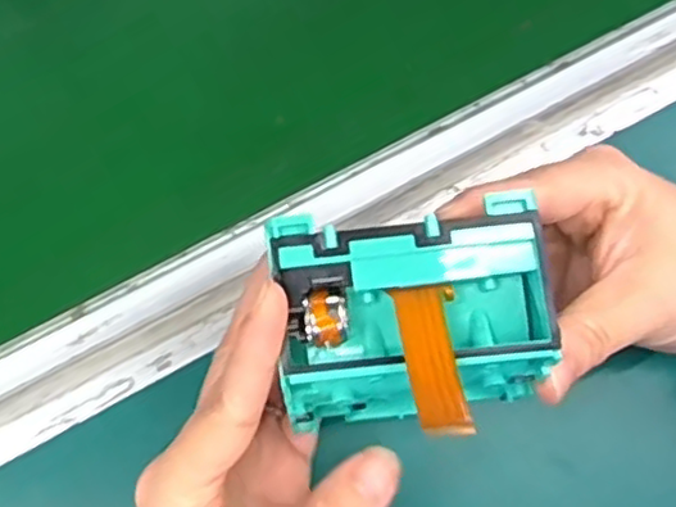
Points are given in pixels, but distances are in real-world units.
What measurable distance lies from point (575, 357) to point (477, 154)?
0.131m

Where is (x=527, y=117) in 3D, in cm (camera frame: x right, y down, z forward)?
(8.3, -6.1, 34.8)

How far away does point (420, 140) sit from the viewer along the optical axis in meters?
0.347

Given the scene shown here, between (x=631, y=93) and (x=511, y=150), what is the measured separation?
63 millimetres

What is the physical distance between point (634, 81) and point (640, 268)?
14.3 cm

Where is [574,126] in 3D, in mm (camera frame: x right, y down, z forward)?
(101, -57, 346)

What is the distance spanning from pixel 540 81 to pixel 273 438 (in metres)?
0.203

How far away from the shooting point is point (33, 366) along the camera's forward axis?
0.300 meters

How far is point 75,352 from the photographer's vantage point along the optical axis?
0.991 feet

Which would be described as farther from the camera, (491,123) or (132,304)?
(491,123)

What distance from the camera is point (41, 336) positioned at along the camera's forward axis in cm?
31.0

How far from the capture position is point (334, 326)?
0.204 metres

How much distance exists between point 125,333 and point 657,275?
0.192m

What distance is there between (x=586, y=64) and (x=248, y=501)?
0.789 feet

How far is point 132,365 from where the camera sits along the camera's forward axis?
305 mm

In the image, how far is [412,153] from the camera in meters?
0.341

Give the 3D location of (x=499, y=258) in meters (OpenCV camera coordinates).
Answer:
(0.042, 0.001, 0.215)

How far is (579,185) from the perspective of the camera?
24.2 cm

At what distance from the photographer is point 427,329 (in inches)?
7.96
